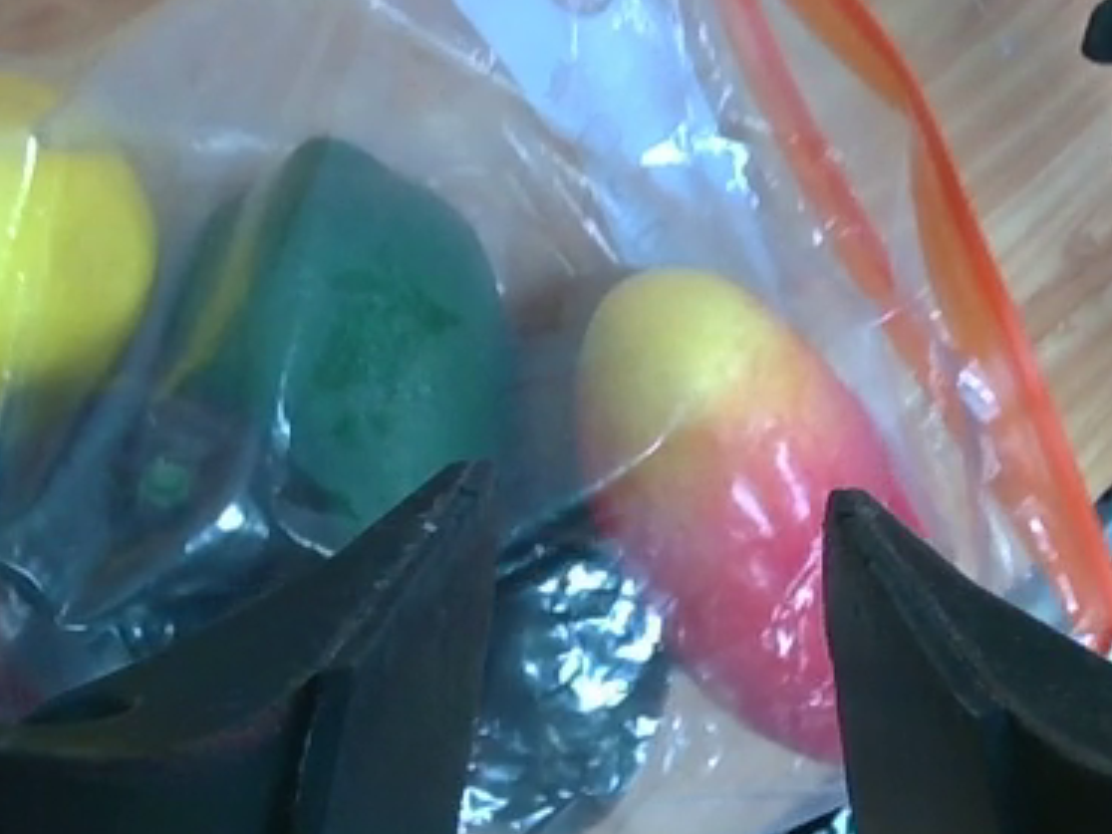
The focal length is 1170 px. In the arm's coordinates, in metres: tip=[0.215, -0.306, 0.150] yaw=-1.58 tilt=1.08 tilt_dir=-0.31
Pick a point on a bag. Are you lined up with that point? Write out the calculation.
Bag: at (533, 165)
Spot straight below the gripper: (364, 498)
Offset right in the picture ≈ 0.033 m
Offset up in the picture ≈ 0.082 m
Picture right, in the arm's axes = (cos(yaw), sin(yaw)) = (cos(-1.58), sin(-1.58)) = (-0.009, -1.000)
Picture up, in the arm's axes = (-sin(yaw), cos(yaw)) = (1.000, -0.009)
Move = offset right × picture right + offset up × picture up = 0.033 × (-0.009, -1.000) + 0.082 × (1.000, -0.009) = (0.082, -0.034) m
New position = tip + move = (0.215, -0.306) + (0.082, -0.034) = (0.297, -0.340) m
Distance to move = √(0.082² + (-0.034)²) = 0.089 m
Lined up (within 0.02 m)? 0.089 ≥ 0.02, so no
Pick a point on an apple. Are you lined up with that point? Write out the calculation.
Apple: at (718, 428)
Spot straight below the gripper: (364, 498)
Offset right in the picture ≈ 0.034 m
Offset up in the picture ≈ 0.013 m
Picture right, in the arm's axes = (cos(yaw), sin(yaw)) = (cos(-1.58), sin(-1.58)) = (-0.009, -1.000)
Picture up, in the arm's axes = (-sin(yaw), cos(yaw)) = (1.000, -0.009)
Move = offset right × picture right + offset up × picture up = 0.034 × (-0.009, -1.000) + 0.013 × (1.000, -0.009) = (0.013, -0.034) m
New position = tip + move = (0.215, -0.306) + (0.013, -0.034) = (0.228, -0.340) m
Distance to move = √(0.013² + (-0.034)²) = 0.036 m
Lined up (within 0.02 m)? 0.036 ≥ 0.02, so no
